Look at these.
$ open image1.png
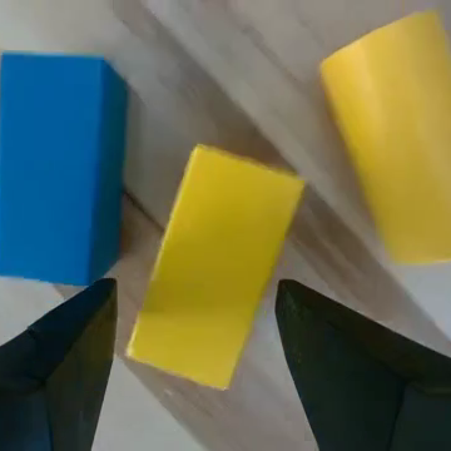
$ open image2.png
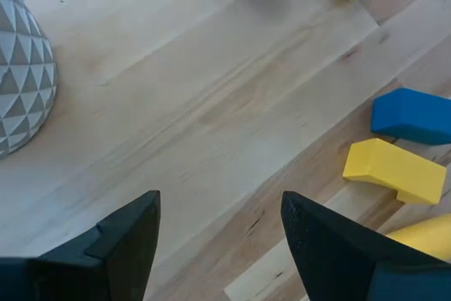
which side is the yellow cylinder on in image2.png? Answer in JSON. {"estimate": "right"}
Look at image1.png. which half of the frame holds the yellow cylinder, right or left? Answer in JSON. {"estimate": "right"}
